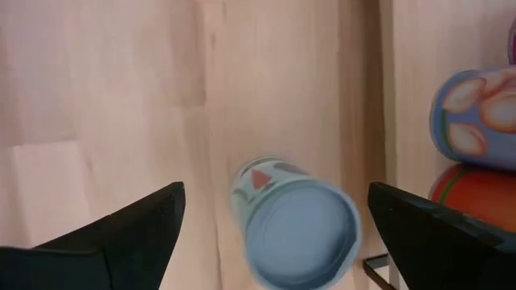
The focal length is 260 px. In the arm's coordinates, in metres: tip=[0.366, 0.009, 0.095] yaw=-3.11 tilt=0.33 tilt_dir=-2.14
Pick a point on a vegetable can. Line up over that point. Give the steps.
Vegetable can: at (297, 219)
Spot straight below the gripper: (246, 158)
Gap right in the image ≈ 0.015 m
Gap up in the image ≈ -0.020 m
Image right, in the arm's axes = (cos(yaw), sin(yaw)) = (cos(-3.11), sin(-3.11)) = (-1.000, -0.032)
Image up, in the arm's axes = (-sin(yaw), cos(yaw)) = (0.032, -1.000)
Move = gap right × image right + gap up × image up = 0.015 × (-1.000, -0.032) + (-0.020) × (0.032, -1.000) = (-0.016, 0.020) m
Target = tip + move = (0.366, 0.009) + (-0.016, 0.020) = (0.350, 0.029) m
Length of the move = √((-0.016)² + 0.020²) = 0.026 m
Lined up already (within 0.02 m)? 0.026 ≥ 0.02, so no
